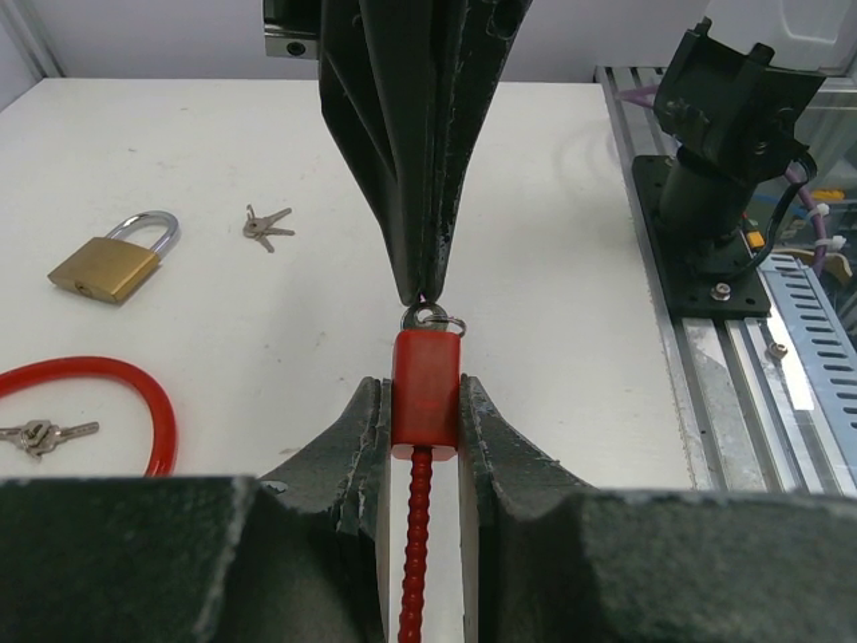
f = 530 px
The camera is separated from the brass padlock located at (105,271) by 40 cm.
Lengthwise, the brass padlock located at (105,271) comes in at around 10 cm.
